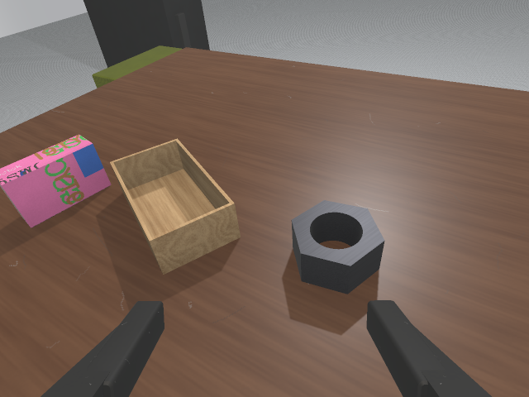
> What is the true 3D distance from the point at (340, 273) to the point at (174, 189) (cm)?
12.6 cm.
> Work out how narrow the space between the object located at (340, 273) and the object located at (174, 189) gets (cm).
3.0 cm.
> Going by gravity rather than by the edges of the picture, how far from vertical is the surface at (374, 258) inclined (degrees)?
0°.
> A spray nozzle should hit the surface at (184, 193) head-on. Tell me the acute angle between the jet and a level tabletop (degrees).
90°.
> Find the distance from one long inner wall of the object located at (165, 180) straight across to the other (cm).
4.1 cm.
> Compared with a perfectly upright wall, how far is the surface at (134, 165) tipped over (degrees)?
0°.
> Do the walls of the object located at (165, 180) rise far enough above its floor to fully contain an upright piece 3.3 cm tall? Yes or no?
No.
